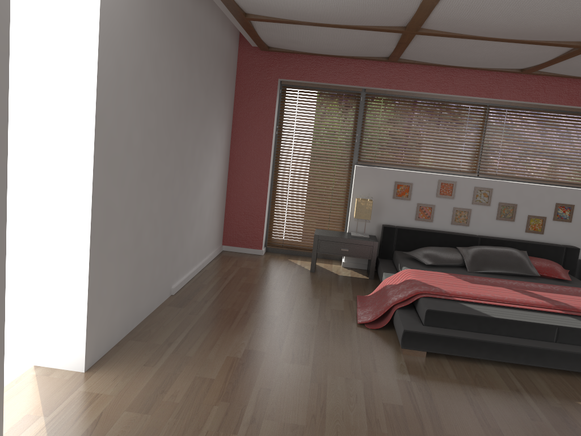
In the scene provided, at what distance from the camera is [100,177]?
109 inches

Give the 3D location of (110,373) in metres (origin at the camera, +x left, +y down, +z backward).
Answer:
(1.02, 0.88, -2.86)

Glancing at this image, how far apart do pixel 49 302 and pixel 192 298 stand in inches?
62.0

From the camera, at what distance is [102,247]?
2.88 metres

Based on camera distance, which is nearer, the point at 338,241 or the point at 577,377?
the point at 577,377

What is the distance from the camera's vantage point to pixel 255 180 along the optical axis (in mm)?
6031

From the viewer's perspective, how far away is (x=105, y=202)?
2.86 meters

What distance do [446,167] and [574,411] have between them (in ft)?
11.6

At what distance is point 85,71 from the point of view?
8.52 ft

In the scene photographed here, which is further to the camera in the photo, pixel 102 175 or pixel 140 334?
pixel 140 334

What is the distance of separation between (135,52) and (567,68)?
404 cm

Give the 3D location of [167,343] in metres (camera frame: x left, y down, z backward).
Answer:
(0.82, 0.83, -3.34)

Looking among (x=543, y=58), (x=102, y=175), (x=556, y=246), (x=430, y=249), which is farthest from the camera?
(x=556, y=246)

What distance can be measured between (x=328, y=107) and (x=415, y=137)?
1090mm

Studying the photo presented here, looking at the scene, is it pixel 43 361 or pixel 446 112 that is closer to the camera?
pixel 43 361

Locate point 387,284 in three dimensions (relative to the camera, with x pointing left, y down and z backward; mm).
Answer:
(-879, 606, -4572)

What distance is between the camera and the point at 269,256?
241 inches

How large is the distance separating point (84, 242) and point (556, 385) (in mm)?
3073

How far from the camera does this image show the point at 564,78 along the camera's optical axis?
18.2 ft

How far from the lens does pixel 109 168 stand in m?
2.85

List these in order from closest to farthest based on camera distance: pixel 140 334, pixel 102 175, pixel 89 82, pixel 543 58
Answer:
pixel 89 82 → pixel 102 175 → pixel 140 334 → pixel 543 58

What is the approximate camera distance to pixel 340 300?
15.3 feet

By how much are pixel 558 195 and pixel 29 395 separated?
5.43 m
